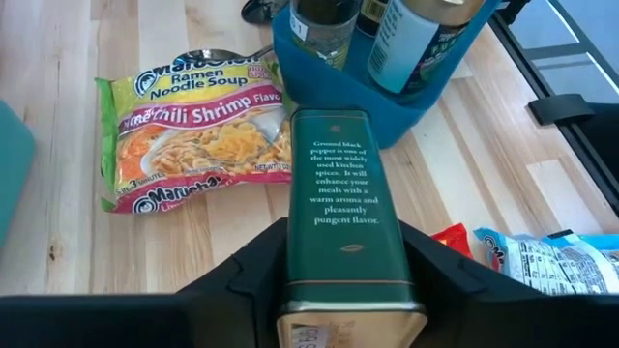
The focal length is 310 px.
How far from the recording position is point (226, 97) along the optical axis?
219 millimetres

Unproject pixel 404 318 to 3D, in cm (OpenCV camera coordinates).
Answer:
(2.0, 3.0, 6.6)

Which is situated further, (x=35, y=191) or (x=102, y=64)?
(x=102, y=64)

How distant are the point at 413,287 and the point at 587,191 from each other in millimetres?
287

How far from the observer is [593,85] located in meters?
1.461

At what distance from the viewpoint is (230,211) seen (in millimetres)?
229

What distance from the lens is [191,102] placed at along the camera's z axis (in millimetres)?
214

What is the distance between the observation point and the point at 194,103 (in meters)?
0.214

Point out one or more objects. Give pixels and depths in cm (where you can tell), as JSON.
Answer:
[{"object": "green pepper tin", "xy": [340, 227], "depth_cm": 7.8}, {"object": "blue caddy", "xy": [416, 101]}]

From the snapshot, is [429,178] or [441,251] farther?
[429,178]

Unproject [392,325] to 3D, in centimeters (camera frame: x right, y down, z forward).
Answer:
(1.8, 3.2, 6.8)

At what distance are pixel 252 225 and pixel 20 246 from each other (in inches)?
6.02

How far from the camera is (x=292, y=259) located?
0.239 ft

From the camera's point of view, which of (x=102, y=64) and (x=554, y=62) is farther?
(x=554, y=62)

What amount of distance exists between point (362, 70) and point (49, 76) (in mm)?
274

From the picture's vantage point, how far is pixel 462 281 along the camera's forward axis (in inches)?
2.45

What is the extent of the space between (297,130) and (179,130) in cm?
13.2

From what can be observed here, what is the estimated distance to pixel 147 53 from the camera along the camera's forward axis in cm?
28.5
